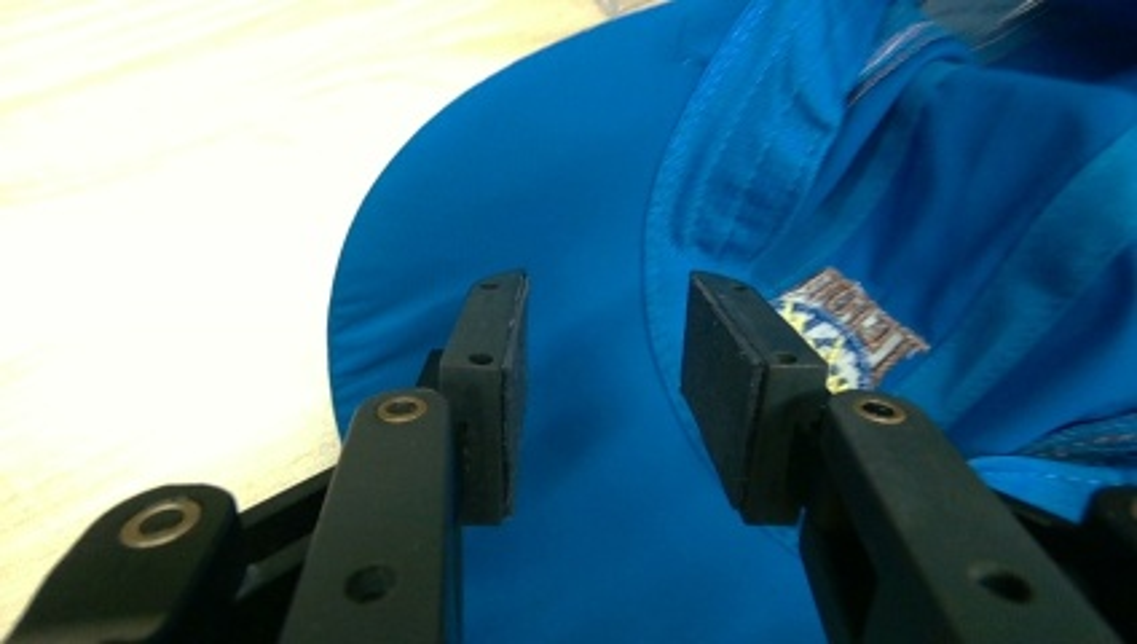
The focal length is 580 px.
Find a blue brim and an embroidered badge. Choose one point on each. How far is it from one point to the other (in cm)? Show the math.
Blue brim: pixel (537, 175), depth ≈ 15.6 cm
Embroidered badge: pixel (848, 328), depth ≈ 15.2 cm
Difference in the image plane ≈ 9.1 cm
Depth difference = 15.6 - 15.2 = 0.4 cm
Distance = √(difference in the image plane² + depth difference²) = √(9.1² + 0.4²) = 9.1 cm
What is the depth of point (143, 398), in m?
0.13
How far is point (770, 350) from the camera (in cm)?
8.2
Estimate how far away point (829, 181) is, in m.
0.17
